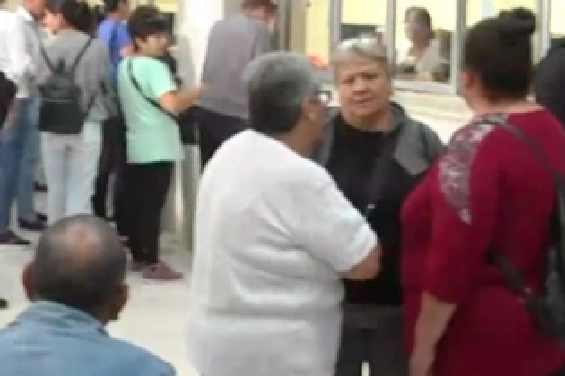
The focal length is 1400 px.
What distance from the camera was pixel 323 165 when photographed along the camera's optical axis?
3357 mm

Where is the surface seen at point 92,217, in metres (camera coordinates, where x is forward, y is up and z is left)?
(2.51, -0.05, 0.34)

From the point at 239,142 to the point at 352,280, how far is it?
437 mm

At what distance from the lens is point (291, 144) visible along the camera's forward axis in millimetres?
3059

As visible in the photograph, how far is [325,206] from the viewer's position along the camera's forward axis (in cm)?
295

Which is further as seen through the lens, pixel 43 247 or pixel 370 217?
pixel 370 217

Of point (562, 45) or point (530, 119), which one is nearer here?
point (530, 119)

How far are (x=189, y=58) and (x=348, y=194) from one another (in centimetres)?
522

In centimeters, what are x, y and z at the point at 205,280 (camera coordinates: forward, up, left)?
(307, -20, 17)

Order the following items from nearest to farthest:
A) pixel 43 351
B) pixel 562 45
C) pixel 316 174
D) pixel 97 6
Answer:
pixel 43 351 → pixel 316 174 → pixel 562 45 → pixel 97 6

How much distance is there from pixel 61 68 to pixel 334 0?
154 cm

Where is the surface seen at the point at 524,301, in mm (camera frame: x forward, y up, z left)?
(3052, -244, -514)

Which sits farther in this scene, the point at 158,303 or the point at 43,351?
the point at 158,303

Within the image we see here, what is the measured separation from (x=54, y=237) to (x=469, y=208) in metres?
1.01

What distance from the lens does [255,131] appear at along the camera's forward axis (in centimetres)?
306

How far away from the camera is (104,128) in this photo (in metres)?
7.63

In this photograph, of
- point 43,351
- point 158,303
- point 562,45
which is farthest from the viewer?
point 158,303

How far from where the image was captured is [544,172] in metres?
3.02

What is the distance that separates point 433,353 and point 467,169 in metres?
0.41

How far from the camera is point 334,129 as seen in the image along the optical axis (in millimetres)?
3377

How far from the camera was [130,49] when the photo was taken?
7332 mm

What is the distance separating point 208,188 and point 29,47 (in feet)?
15.7

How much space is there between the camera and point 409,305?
3190 millimetres
